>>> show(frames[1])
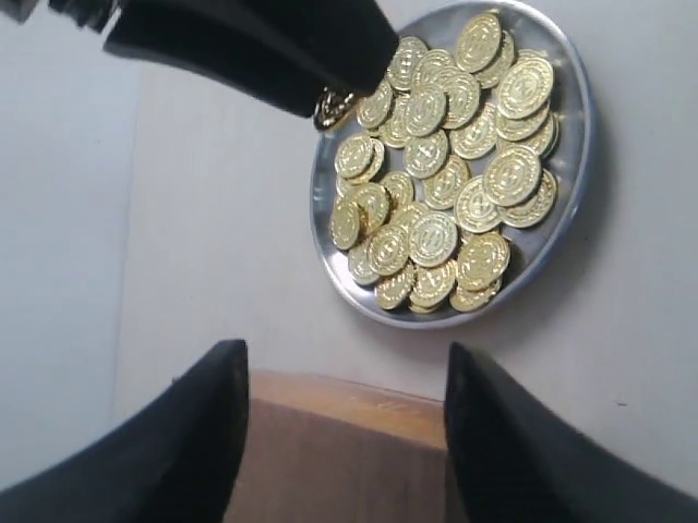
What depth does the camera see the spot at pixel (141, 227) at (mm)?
628
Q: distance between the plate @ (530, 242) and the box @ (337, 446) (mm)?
143
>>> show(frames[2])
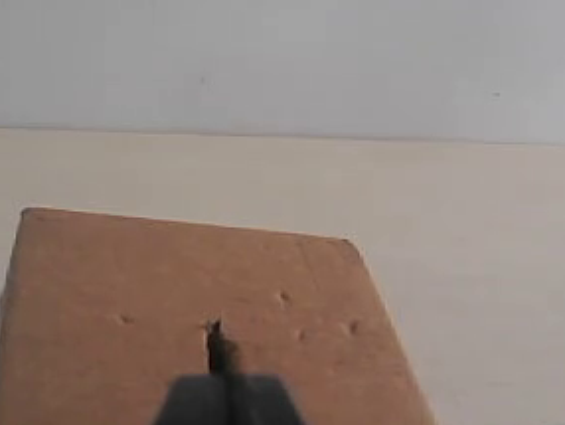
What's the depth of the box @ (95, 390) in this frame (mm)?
281
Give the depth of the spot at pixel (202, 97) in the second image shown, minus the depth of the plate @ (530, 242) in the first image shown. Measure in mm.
432
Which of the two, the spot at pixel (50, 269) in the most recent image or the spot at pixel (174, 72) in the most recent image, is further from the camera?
spot at pixel (174, 72) in the most recent image
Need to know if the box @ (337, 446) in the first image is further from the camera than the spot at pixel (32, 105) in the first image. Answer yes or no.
No
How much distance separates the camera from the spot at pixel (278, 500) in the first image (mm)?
229
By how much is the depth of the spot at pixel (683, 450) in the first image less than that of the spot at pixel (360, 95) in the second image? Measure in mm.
531
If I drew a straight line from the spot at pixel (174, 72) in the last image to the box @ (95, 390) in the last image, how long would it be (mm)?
440
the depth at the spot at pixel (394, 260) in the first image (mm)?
335
